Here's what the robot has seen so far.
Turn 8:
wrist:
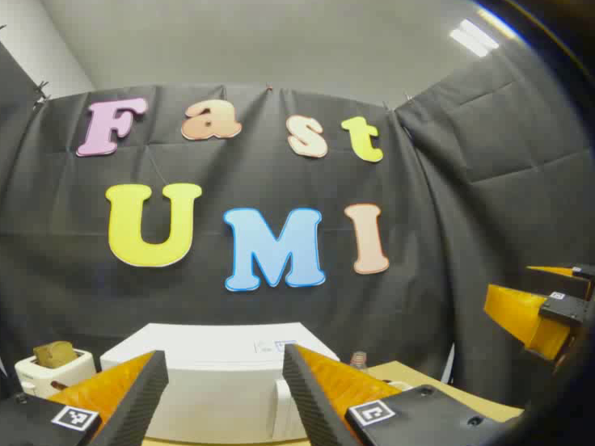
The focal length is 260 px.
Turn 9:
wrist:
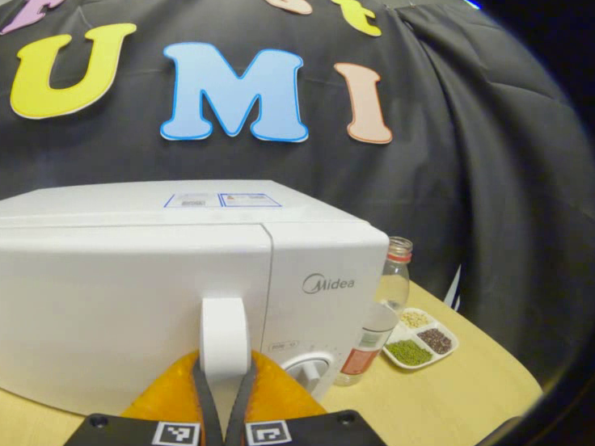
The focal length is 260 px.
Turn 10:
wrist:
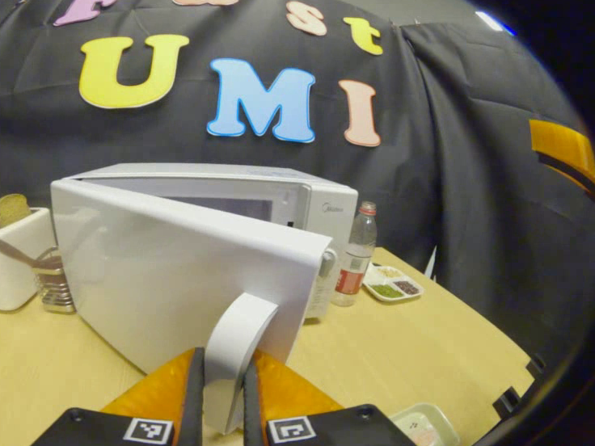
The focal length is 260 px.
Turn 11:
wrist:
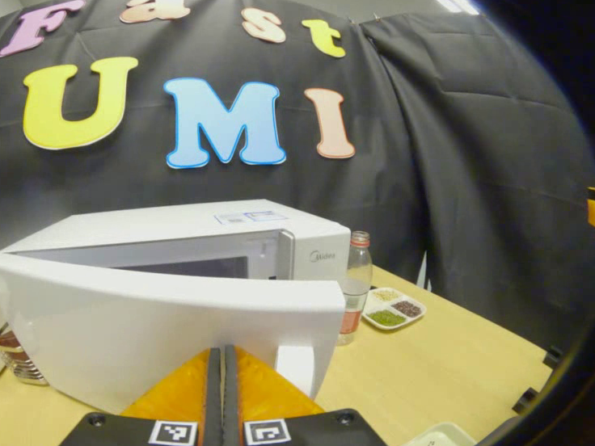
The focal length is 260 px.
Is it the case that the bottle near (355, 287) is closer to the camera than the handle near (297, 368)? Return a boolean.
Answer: False
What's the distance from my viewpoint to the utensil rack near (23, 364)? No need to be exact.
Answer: 16 cm
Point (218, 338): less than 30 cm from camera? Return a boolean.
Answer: True
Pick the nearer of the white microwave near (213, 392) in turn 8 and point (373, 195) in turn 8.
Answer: The white microwave near (213, 392) in turn 8
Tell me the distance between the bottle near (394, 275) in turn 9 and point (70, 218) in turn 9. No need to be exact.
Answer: 29 cm
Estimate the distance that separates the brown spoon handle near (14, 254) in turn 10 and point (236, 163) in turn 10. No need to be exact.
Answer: 69 cm
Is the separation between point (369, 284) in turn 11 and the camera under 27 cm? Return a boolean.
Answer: False
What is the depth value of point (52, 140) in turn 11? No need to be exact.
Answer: 41 cm
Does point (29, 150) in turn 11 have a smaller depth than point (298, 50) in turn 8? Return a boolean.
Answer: True
